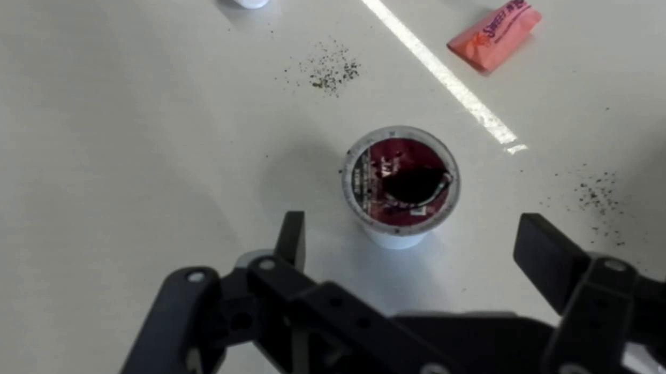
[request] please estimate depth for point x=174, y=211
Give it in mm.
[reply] 218 mm.
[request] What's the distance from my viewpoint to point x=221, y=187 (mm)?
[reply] 221 mm.
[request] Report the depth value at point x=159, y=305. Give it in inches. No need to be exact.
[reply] 4 in.
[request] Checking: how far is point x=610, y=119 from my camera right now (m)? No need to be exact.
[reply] 0.21 m.
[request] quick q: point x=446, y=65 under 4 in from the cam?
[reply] No.
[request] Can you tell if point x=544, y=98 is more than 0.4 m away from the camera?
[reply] No.
